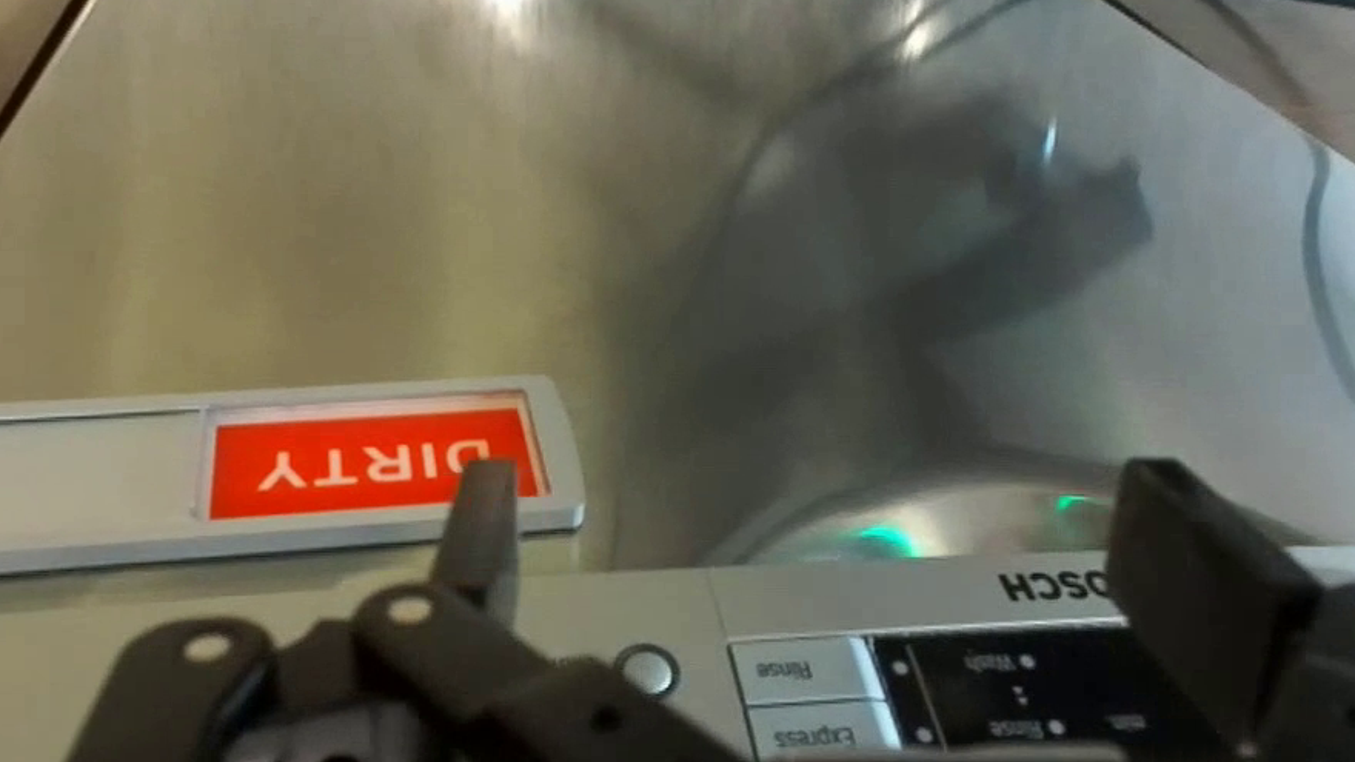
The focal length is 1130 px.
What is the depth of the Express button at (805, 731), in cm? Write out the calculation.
Real size ≈ 2.9 cm
Edges: (752, 735), (893, 725)
Apparent size = √((893 − 752)² + (735 − 725)²) = 141 px
Distance = focal length × real size / apparent size = 1130 × 2.9 / 141 = 23.2 cm
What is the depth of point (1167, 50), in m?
0.65
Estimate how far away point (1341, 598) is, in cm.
11.9
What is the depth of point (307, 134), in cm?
42.9
